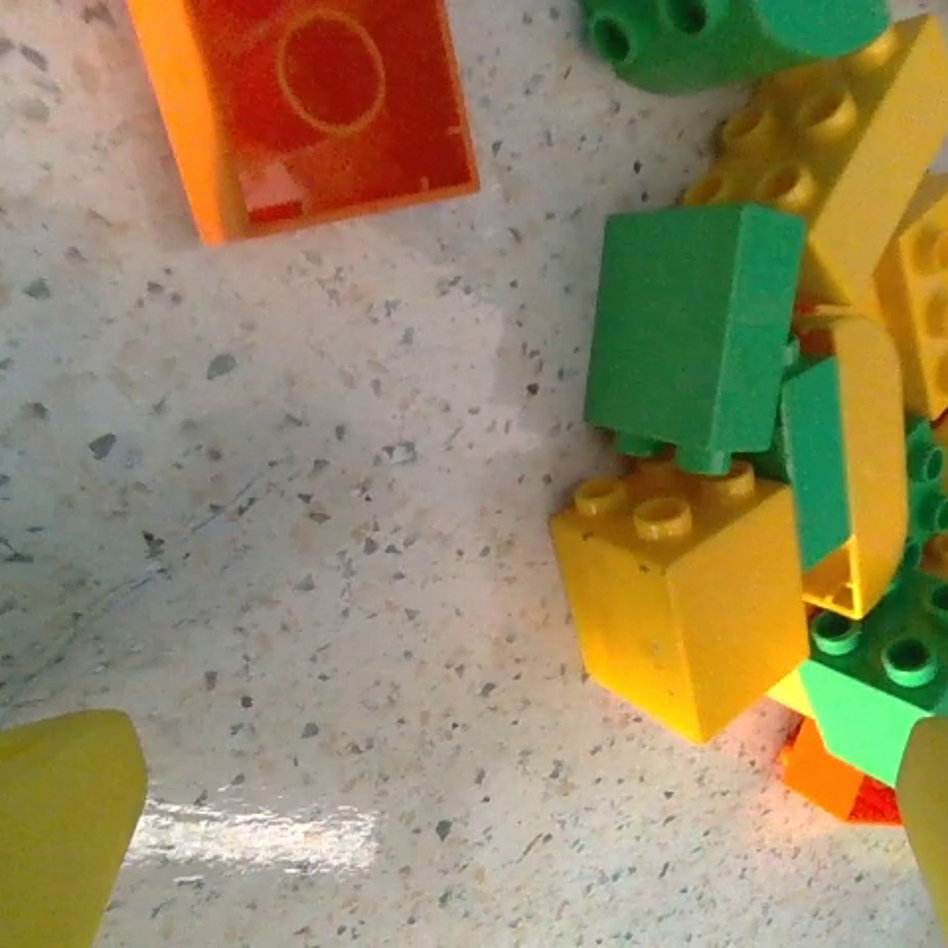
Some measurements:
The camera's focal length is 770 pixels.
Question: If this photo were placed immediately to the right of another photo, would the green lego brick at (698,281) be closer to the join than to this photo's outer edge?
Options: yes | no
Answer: no

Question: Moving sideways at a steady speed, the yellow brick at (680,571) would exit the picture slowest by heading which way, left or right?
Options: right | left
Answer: left

